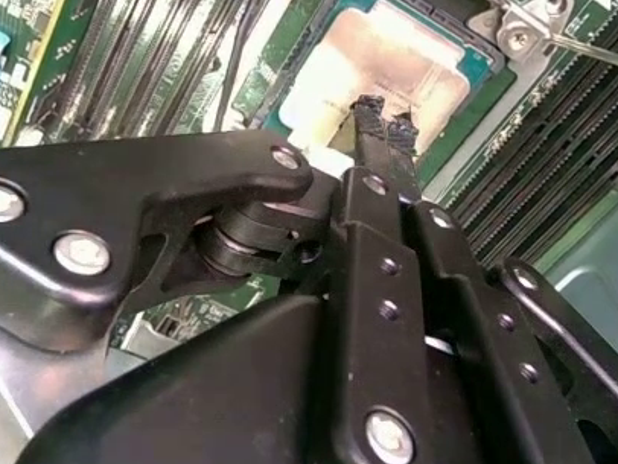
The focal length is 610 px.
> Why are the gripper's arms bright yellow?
They aren't yellow; they're black.
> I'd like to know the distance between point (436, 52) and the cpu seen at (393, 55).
0.4 in.
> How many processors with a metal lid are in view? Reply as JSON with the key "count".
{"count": 1}
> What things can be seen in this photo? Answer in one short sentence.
A black robotic gripper, a green circuit board, a processor with a metal lid, and rows of memory slots.
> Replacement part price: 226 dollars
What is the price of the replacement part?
226 dollars
